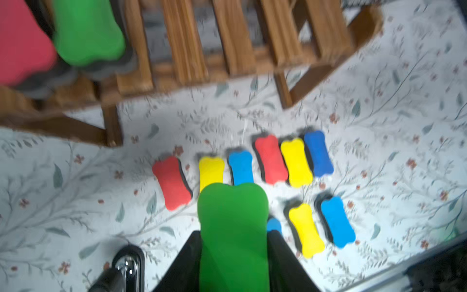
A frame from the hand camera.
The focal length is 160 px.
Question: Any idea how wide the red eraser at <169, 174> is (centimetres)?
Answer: Roughly 3.4 centimetres.

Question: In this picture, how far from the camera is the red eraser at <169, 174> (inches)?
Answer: Close to 9.3 inches.

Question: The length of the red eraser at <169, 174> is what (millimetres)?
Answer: 65 millimetres.

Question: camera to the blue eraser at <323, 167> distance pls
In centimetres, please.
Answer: 25.9 centimetres.

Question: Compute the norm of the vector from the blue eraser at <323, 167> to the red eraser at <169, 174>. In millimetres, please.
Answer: Looks like 236 millimetres.

